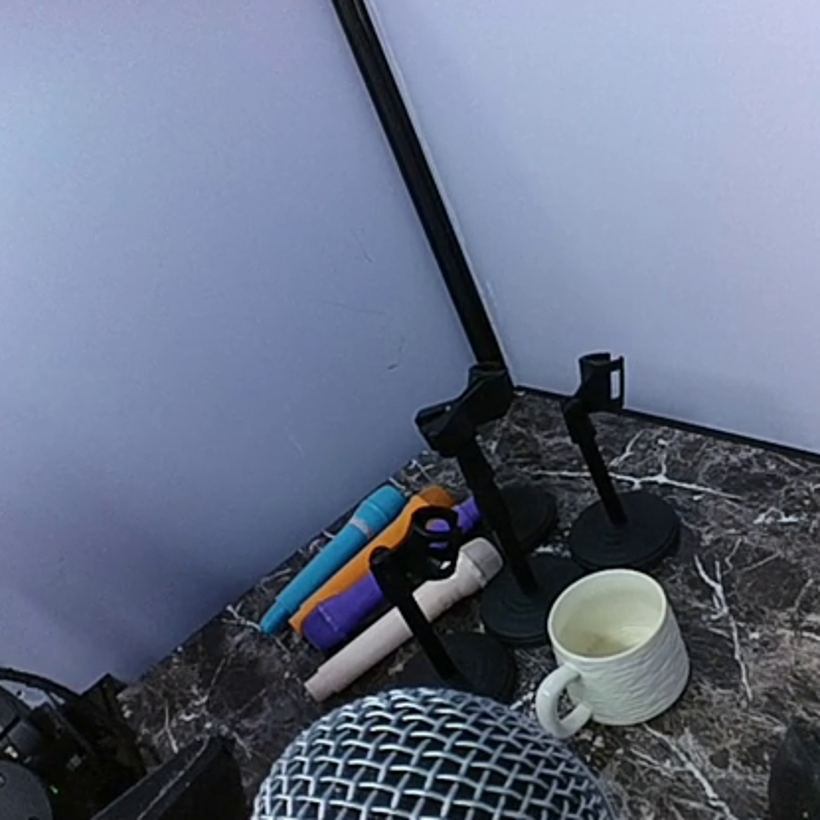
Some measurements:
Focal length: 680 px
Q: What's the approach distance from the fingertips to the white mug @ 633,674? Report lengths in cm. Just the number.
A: 27.7
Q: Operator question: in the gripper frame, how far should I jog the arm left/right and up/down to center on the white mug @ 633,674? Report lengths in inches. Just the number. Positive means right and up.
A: (3.5, -10.4)
